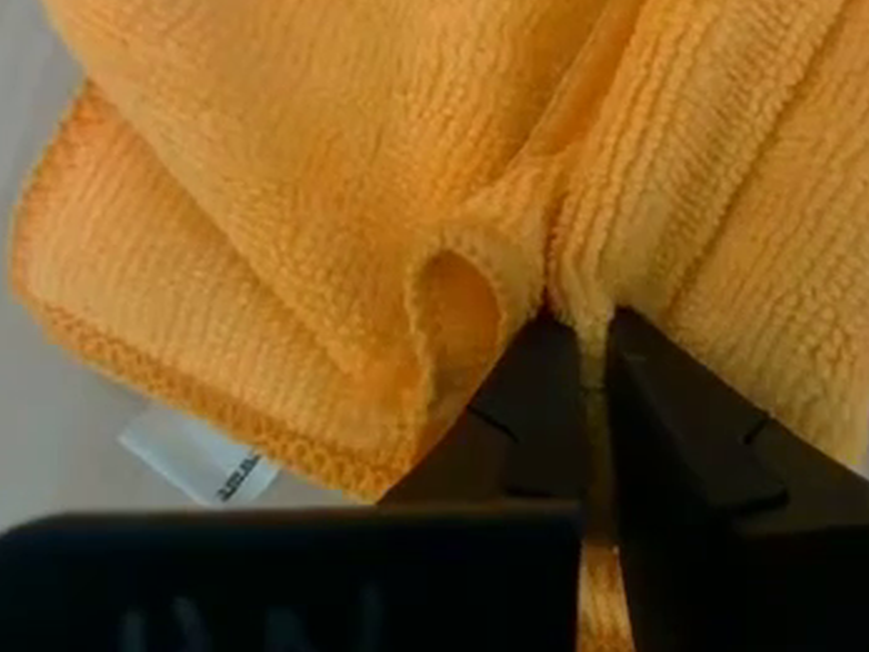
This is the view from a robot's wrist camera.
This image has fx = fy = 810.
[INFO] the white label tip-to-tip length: 2.0 cm
